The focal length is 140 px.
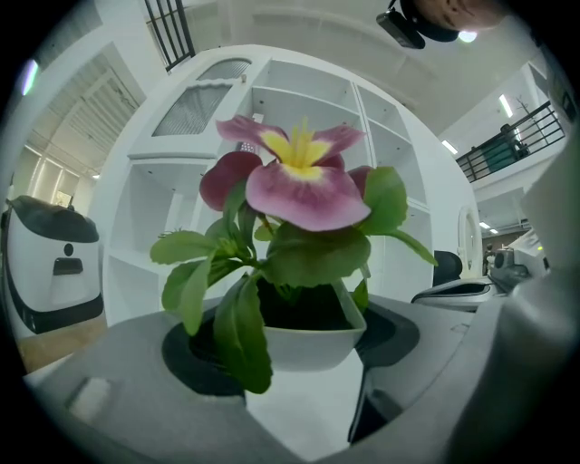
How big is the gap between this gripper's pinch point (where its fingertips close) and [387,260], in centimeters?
65.2

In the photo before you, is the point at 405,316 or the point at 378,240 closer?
the point at 405,316

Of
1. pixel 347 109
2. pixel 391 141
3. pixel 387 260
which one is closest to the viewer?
pixel 347 109

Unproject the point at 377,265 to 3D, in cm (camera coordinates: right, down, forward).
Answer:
(41.2, 16.8, 58.4)

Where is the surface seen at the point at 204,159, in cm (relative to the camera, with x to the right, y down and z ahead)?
(-19.6, -15.9, 25.8)

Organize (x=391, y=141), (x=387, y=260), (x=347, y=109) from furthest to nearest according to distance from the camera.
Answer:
1. (x=387, y=260)
2. (x=391, y=141)
3. (x=347, y=109)

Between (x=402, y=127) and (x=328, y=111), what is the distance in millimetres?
420

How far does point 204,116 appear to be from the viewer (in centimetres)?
26.6

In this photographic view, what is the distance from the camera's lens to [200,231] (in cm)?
25.1

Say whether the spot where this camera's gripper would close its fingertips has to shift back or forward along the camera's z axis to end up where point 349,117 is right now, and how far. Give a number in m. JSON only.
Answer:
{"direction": "forward", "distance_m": 0.286}

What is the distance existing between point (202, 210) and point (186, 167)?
13.3 centimetres

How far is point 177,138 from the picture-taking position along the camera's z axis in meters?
0.239

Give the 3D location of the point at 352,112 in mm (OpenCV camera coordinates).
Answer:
(215, -419, 374)

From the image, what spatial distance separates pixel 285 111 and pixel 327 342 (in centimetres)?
61.7

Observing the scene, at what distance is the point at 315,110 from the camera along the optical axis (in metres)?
0.394

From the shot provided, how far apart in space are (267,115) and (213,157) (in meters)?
0.345

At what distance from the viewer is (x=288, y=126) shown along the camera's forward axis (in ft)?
1.592

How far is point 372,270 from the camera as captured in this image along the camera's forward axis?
57.8 centimetres

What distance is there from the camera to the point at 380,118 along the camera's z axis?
1.852 feet

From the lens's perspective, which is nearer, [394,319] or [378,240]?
[394,319]

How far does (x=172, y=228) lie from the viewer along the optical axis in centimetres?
45.5

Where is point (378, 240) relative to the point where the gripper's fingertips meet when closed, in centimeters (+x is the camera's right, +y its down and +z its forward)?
(41.8, -0.2, 49.6)

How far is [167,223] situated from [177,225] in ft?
0.147

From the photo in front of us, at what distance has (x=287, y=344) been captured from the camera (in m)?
0.060

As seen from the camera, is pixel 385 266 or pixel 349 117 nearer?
pixel 349 117

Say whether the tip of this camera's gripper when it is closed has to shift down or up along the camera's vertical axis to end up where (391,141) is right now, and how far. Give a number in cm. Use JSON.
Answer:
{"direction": "up", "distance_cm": 43.5}

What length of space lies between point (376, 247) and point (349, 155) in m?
0.440
